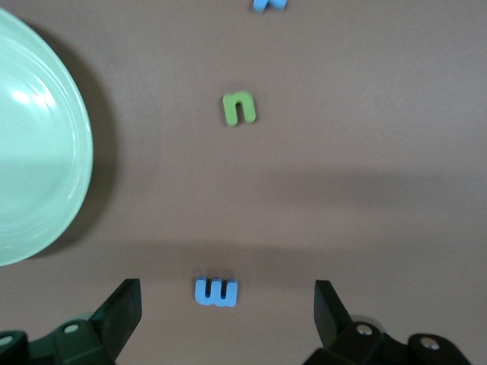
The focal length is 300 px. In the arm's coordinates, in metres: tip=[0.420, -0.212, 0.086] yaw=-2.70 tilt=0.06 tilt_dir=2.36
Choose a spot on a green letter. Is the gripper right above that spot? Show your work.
Green letter: at (242, 98)
Where the gripper would land: (231, 242)
Gap right in the picture ≈ 0.012 m
Gap up in the picture ≈ 0.119 m
Picture right, in the arm's axes = (cos(yaw), sin(yaw)) = (cos(-2.70), sin(-2.70)) = (-0.904, -0.427)
Picture up, in the arm's axes = (-sin(yaw), cos(yaw)) = (0.427, -0.904)
Move = gap right × picture right + gap up × picture up = 0.012 × (-0.904, -0.427) + 0.119 × (0.427, -0.904) = (0.040, -0.113) m
Goal = tip + move = (0.420, -0.212) + (0.040, -0.113) = (0.460, -0.325) m
Distance to move = √(0.040² + (-0.113)²) = 0.120 m
Lined up (within 0.02 m)? 0.120 ≥ 0.02, so no
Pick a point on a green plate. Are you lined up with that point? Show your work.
Green plate: at (46, 142)
Where the gripper would land: (231, 242)
Gap right in the picture ≈ -0.145 m
Gap up in the picture ≈ 0.089 m
Picture right, in the arm's axes = (cos(yaw), sin(yaw)) = (cos(-2.70), sin(-2.70)) = (-0.904, -0.427)
Picture up, in the arm's axes = (-sin(yaw), cos(yaw)) = (0.427, -0.904)
Move = gap right × picture right + gap up × picture up = -0.145 × (-0.904, -0.427) + 0.089 × (0.427, -0.904) = (0.169, -0.019) m
Goal = tip + move = (0.420, -0.212) + (0.169, -0.019) = (0.589, -0.231) m
Distance to move = √(0.169² + (-0.019)²) = 0.170 m
Lined up (within 0.02 m)? 0.170 ≥ 0.02, so no
